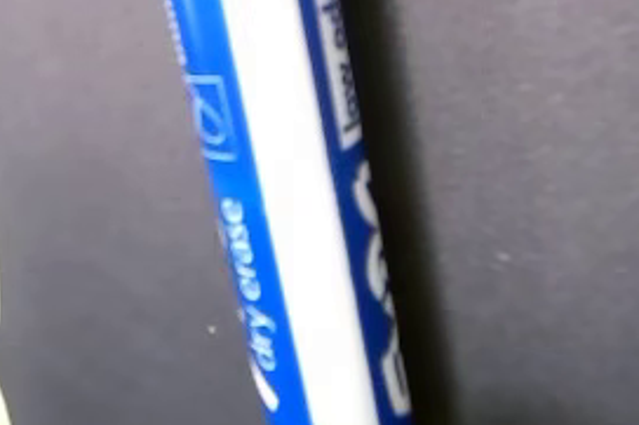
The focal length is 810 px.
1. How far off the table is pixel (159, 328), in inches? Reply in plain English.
Its height is 0.0 inches.
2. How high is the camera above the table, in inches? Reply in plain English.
It's 2.9 inches up.
